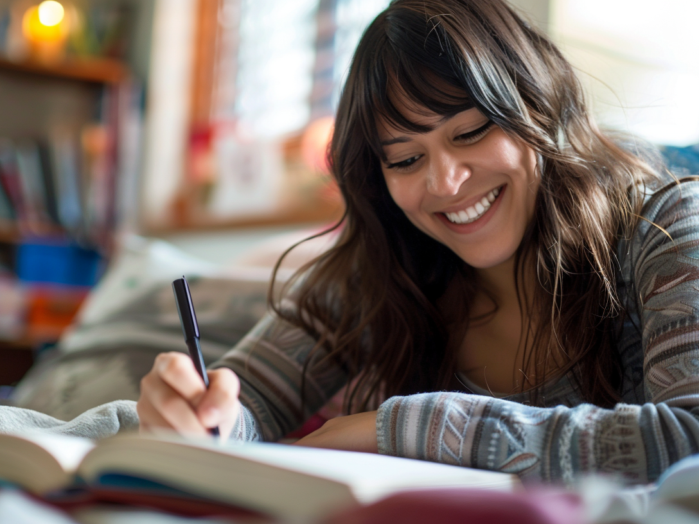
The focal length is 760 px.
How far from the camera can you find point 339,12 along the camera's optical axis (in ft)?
7.58

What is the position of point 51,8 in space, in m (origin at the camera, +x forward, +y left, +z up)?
(2.63, 1.03, 0.88)

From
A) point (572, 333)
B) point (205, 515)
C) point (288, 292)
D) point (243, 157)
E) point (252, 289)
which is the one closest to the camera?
point (205, 515)

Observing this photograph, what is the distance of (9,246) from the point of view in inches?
103

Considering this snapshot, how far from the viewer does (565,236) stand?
85 cm

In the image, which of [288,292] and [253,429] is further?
[288,292]

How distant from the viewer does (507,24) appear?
87 cm

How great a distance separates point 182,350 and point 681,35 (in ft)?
3.65

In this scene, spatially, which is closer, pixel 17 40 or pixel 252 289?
pixel 252 289

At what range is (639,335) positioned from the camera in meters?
0.82

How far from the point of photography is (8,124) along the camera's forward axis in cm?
277

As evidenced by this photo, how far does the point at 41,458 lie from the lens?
0.47 meters

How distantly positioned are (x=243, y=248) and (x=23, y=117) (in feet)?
3.55

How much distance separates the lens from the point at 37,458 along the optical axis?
18.6 inches

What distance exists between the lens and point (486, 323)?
101cm

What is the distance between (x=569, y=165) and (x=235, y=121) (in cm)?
198

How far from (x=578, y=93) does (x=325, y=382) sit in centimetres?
48

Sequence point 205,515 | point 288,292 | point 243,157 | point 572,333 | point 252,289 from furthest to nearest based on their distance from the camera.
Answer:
1. point 243,157
2. point 252,289
3. point 288,292
4. point 572,333
5. point 205,515

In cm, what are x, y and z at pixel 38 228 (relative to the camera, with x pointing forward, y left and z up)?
(259, 106, 12)

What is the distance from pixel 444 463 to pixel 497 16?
52 centimetres

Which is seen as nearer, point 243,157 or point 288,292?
point 288,292

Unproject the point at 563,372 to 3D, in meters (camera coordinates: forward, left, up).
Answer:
(0.83, -0.23, -0.12)

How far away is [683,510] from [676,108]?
1249mm
